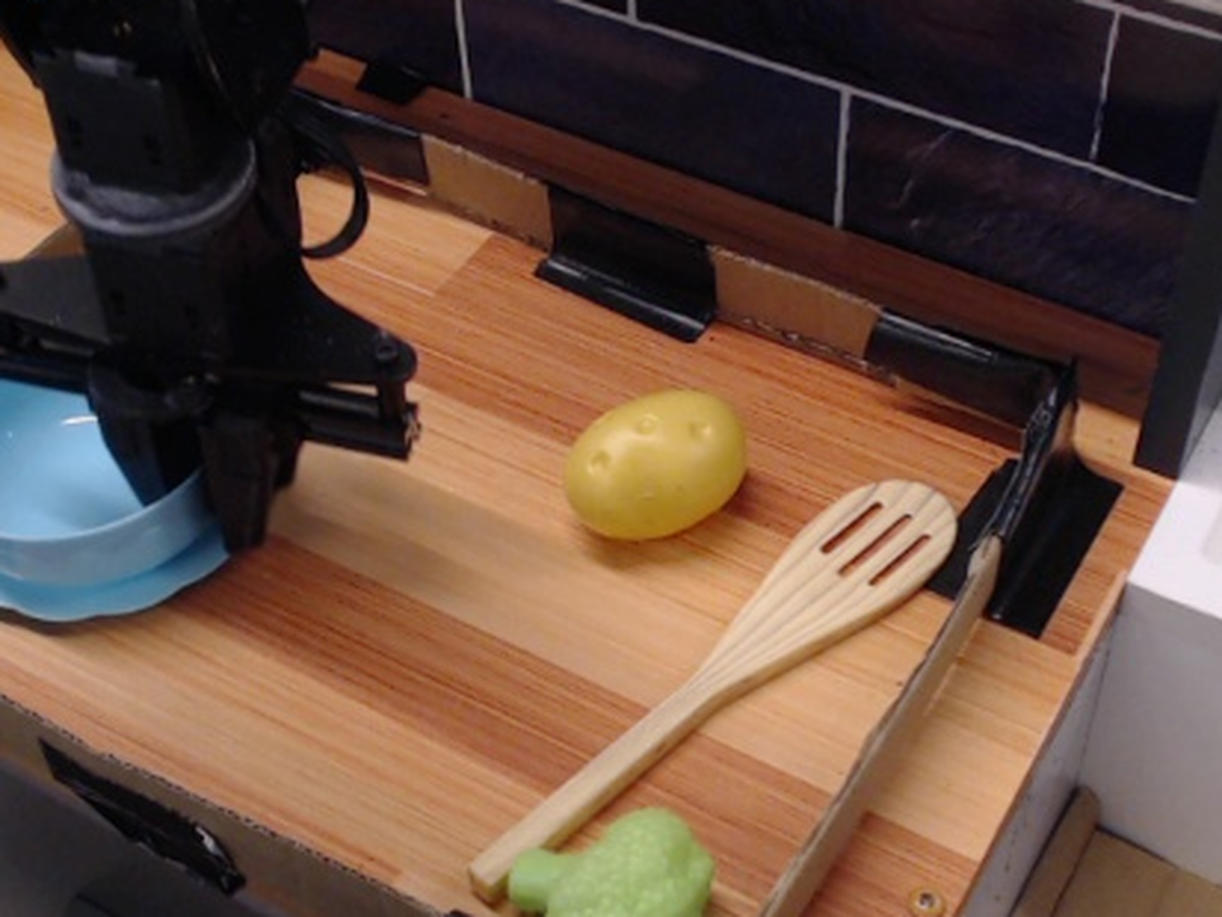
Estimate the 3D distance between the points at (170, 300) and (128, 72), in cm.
6.0
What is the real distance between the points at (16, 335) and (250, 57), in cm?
11.1
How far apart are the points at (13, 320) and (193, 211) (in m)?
0.08
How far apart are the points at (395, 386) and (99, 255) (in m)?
0.07
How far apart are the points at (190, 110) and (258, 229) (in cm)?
5.2
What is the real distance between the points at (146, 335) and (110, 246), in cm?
3.6
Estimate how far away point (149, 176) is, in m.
0.35
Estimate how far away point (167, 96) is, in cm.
33.0
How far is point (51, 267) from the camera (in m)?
0.40
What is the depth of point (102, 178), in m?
0.35
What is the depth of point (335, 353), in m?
0.39
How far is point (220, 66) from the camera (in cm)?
32.8
